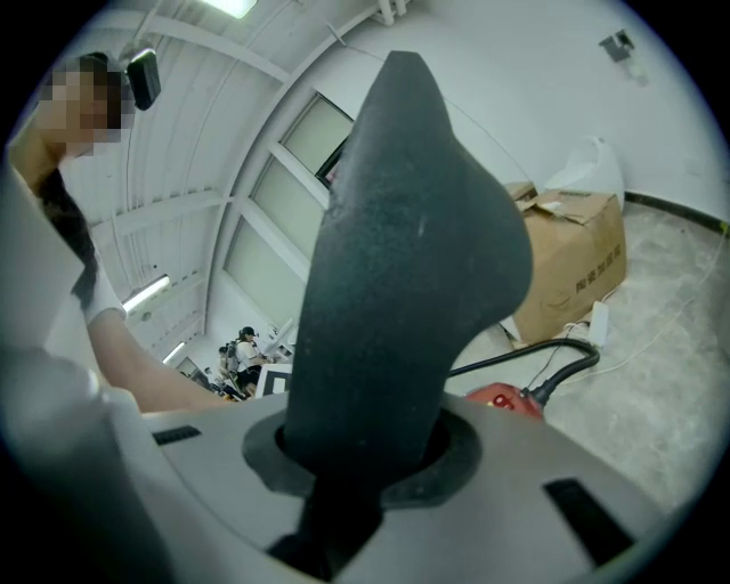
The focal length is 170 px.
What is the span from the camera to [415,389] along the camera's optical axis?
2.16 inches

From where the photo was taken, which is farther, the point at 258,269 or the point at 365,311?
the point at 258,269

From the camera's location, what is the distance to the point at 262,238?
2.29m

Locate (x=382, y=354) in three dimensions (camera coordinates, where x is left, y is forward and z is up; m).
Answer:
(-0.005, 0.055, -0.020)

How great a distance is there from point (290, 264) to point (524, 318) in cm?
248.2

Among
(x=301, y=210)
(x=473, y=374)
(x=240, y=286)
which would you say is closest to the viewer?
(x=473, y=374)

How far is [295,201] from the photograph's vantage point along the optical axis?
192.0 cm

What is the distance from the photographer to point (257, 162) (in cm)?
163.4

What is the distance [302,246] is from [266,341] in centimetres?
223.7

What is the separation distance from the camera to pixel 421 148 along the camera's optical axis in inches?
2.17

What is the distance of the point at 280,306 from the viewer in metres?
2.91

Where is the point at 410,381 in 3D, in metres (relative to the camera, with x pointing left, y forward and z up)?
(-0.015, 0.055, -0.031)

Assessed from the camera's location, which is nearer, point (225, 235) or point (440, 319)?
point (440, 319)

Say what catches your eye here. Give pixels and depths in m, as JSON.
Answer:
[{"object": "black nozzle", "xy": [400, 261], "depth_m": 0.055}]

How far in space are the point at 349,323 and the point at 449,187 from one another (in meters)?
0.06

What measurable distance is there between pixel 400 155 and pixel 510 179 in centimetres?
186.5

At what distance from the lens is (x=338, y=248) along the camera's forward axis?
0.05m

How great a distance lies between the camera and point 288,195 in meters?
1.91
